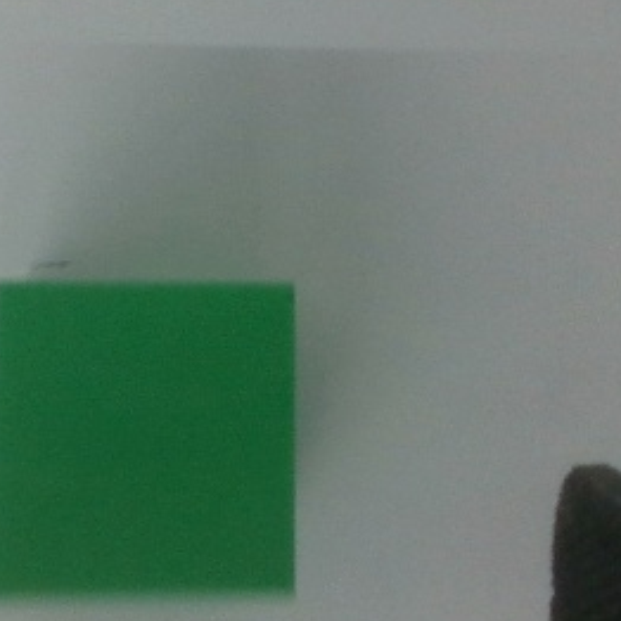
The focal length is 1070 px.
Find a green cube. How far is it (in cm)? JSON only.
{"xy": [141, 439], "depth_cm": 17.1}
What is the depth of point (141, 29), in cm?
23.0
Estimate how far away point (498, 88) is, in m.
0.235
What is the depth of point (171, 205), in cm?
22.8
